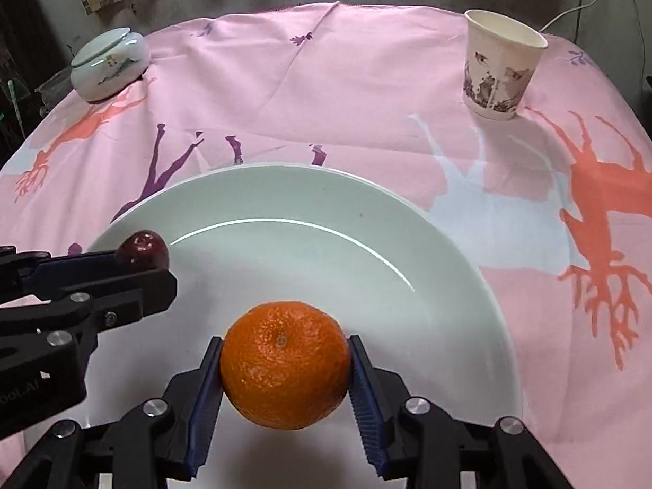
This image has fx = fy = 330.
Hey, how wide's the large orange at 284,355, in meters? Roughly 0.044m.
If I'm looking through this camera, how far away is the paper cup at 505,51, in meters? Roughly 0.160m from the viewpoint.
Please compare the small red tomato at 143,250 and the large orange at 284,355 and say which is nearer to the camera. I'd say the large orange.
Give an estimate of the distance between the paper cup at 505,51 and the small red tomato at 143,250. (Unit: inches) Just about 10.5in.
